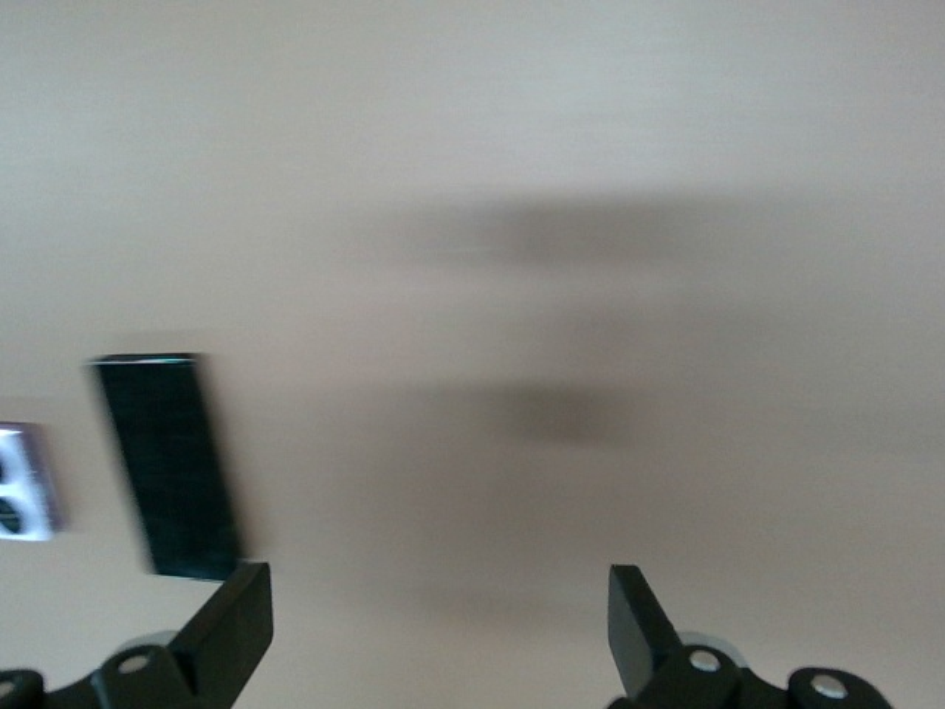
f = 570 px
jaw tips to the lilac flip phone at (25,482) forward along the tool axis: 0.220 m
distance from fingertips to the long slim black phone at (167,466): 0.269 m
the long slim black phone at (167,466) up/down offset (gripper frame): Down by 0.021 m
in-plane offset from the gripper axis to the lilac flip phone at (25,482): Left by 0.299 m / down by 0.040 m
